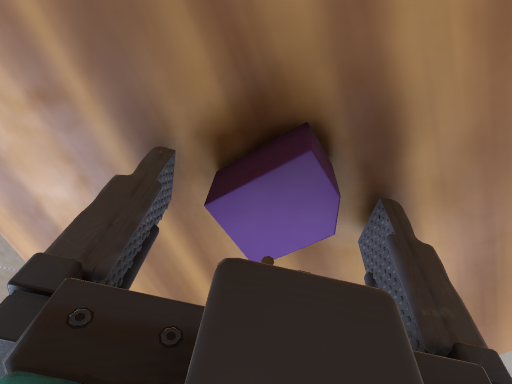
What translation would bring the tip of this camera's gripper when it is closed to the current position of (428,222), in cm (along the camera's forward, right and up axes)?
(0.8, 7.9, -1.2)

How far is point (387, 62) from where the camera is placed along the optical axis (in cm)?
12.8

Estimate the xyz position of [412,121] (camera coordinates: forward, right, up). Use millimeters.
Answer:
(139, 66, 30)

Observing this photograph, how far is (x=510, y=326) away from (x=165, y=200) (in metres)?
0.22

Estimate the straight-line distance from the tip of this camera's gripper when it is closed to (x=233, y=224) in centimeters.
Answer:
2.8

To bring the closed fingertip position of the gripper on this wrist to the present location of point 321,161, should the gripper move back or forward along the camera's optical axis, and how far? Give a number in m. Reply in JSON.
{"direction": "back", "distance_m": 0.033}

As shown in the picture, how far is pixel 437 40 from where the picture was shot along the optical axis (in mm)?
123

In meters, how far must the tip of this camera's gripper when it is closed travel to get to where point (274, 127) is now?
0.03

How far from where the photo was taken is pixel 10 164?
17.4 cm

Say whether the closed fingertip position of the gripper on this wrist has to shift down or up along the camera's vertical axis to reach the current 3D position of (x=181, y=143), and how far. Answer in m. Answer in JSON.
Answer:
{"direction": "up", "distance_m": 0.025}

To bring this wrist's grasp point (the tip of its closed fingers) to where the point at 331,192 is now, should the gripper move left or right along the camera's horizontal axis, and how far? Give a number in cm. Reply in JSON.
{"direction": "right", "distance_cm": 2.1}

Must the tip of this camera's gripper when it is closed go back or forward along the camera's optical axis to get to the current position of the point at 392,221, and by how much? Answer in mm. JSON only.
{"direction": "back", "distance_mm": 22}

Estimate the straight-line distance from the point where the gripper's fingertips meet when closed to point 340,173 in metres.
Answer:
0.03

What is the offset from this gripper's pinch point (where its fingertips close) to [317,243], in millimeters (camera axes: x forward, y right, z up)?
(21, 25, -25)

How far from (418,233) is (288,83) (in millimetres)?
102

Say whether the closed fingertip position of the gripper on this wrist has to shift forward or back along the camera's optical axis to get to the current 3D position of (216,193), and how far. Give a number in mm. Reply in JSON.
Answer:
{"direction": "back", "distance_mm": 21}

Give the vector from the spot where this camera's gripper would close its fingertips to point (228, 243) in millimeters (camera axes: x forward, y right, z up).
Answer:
(27, -23, -26)

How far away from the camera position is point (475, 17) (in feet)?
0.39

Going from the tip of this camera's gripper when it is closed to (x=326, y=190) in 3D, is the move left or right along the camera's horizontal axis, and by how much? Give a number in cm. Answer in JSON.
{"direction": "right", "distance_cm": 1.9}
